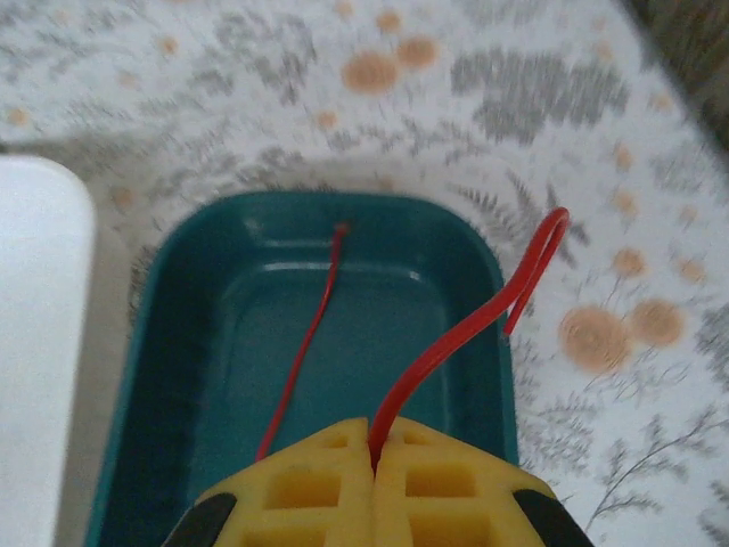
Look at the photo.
- I'd like the distance from the camera to the spot at <285, 480>. (in centimetres) Just the number.
= 7
- I'd like the distance from the camera to the spot at <250, 80>. (in centimetres) Just the number.
= 32
- I'd like the distance from the camera to the spot at <239, 478>. (in centimetres) Just the number.
= 7
- I'd like the distance from the camera to the spot at <287, 358>. (in centimetres) Just the number.
= 25
- I'd like the distance from the camera to the spot at <388, 298>. (in centimetres) Just the number.
= 26
- I'd like the distance from the camera to the spot at <179, 351>. (in centimetres) Just the number.
= 22
- Is it more than 10 cm from the camera to the spot at <416, 441>? True or false?
= false
